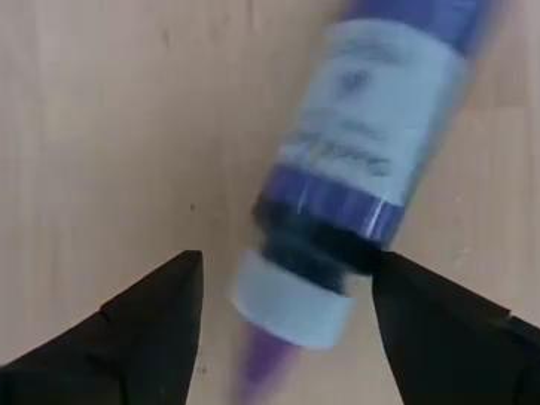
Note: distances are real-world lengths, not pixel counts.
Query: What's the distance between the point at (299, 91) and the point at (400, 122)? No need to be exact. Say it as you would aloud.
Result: Forty-three millimetres
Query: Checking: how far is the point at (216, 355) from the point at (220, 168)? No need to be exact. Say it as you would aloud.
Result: Fifty-four millimetres
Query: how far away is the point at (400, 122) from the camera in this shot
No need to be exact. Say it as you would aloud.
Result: One hundred three millimetres
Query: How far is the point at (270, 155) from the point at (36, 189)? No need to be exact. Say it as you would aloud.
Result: Sixty-five millimetres
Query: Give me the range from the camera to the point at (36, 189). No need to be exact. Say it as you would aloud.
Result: One hundred twenty-seven millimetres
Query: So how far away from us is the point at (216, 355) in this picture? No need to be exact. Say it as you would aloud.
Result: One hundred thirty-nine millimetres
